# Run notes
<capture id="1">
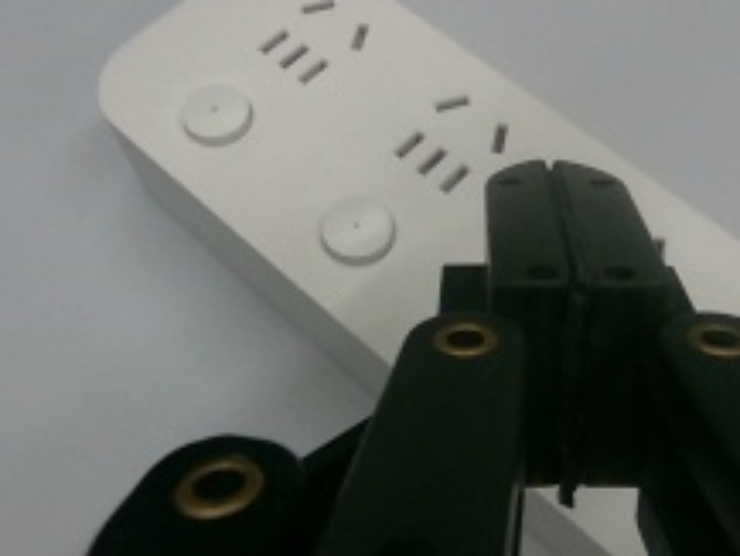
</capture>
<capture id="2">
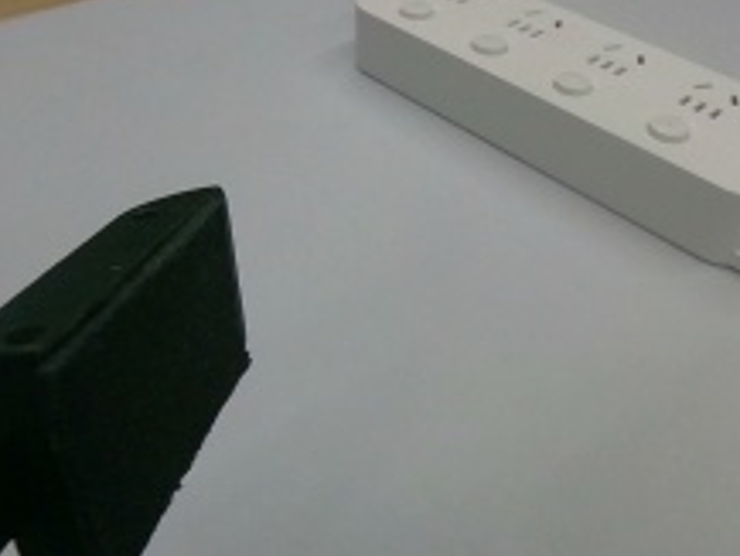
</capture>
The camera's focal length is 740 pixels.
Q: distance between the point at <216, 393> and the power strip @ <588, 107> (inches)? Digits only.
7.9
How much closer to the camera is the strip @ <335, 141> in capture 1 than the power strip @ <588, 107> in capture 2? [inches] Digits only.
3.7
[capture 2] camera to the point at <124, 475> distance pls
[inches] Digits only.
3.1
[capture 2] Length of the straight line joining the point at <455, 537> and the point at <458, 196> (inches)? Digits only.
5.2
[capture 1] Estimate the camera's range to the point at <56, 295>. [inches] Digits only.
7.3
